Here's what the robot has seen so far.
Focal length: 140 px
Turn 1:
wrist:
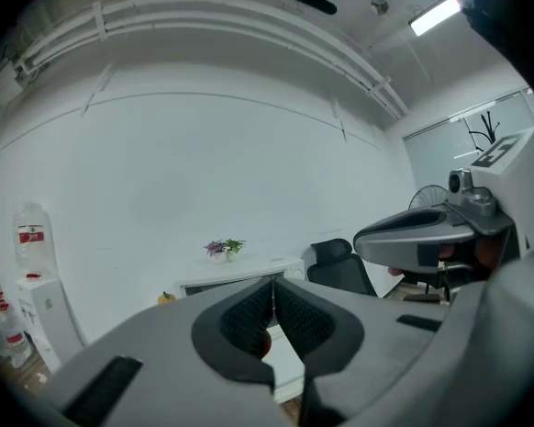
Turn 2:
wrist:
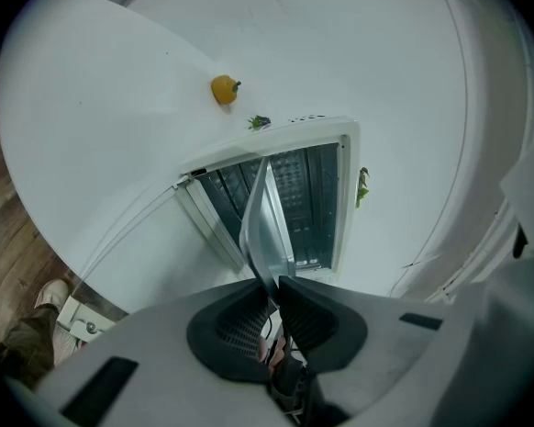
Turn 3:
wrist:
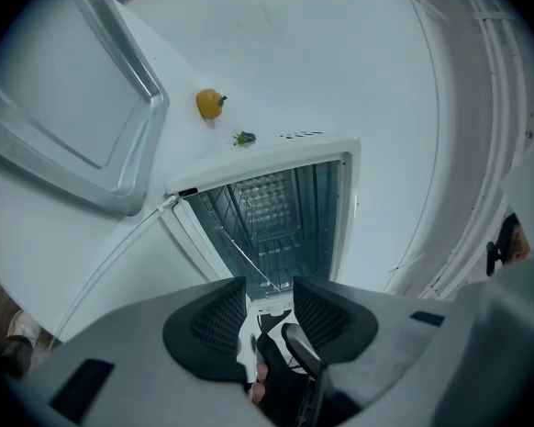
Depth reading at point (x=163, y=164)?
0.176 m
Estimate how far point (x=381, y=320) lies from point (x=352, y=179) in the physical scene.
0.164 m
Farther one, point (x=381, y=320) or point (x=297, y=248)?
point (x=297, y=248)
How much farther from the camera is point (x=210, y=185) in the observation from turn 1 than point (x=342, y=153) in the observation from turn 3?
0.644 m
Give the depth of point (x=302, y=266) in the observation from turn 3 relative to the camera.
0.389 m
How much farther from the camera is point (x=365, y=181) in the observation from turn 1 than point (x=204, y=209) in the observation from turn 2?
1.133 m
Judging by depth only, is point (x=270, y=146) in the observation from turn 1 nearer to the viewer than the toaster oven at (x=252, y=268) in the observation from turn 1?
no
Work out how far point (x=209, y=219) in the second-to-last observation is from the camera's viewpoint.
0.226 m
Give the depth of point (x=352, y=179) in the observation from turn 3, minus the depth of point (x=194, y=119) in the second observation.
-0.089 m
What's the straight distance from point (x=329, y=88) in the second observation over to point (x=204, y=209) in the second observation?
0.598 m
